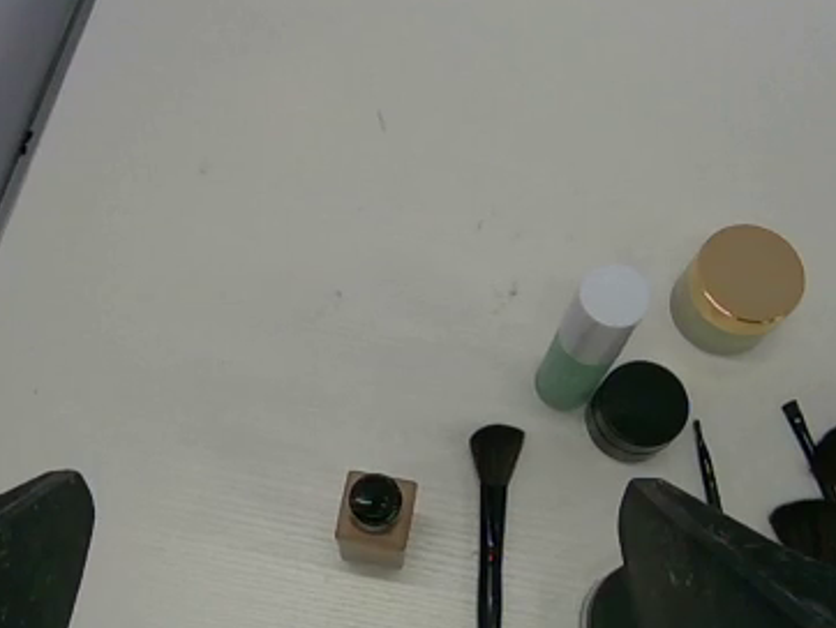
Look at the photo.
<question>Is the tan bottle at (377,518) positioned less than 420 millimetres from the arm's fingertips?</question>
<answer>Yes</answer>
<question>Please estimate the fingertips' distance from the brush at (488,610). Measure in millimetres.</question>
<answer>303</answer>
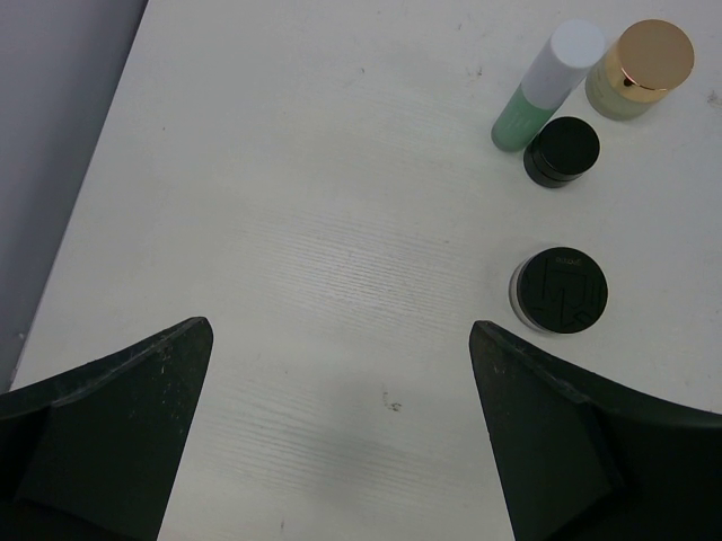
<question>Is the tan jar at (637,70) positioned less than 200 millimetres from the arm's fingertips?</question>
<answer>No</answer>
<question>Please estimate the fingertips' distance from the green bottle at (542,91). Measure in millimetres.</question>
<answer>209</answer>
